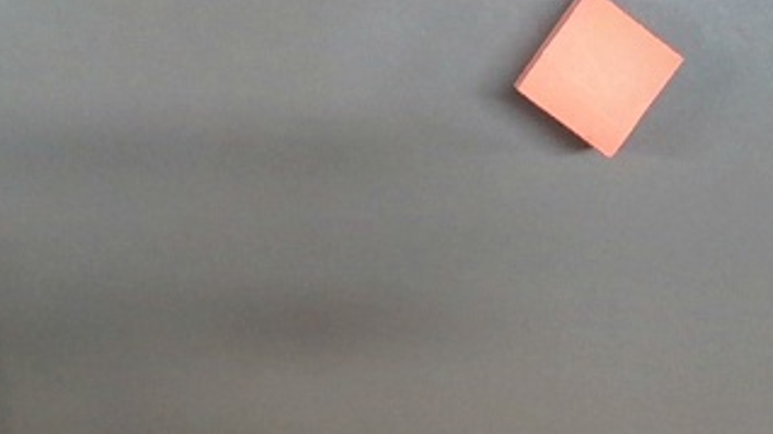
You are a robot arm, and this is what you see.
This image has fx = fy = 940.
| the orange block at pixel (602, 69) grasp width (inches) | 2.4 |
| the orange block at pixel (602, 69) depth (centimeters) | 47.1 |
